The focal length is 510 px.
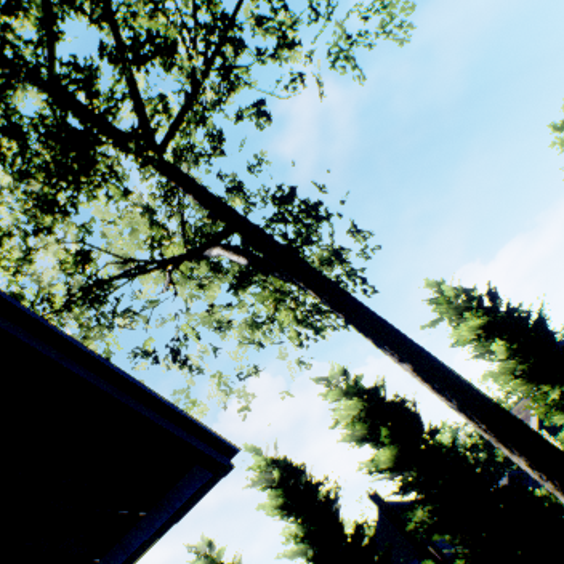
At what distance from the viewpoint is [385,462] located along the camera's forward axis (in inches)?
812

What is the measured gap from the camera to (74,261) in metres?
14.6

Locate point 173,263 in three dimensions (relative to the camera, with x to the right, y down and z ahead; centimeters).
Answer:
(-272, -40, 1227)

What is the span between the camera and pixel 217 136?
16.4 m

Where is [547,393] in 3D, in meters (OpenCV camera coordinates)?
(10.36, 4.70, 22.47)

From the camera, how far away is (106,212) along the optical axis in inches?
705

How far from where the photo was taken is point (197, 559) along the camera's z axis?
2192cm

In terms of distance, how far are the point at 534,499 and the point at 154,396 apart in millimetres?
20535

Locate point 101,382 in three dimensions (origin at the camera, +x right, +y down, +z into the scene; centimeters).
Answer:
(-103, 57, 271)

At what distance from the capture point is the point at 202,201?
1188 centimetres

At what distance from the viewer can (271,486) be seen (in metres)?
22.8

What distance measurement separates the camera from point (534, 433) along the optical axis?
9.04 meters

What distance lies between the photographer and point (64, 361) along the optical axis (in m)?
2.52
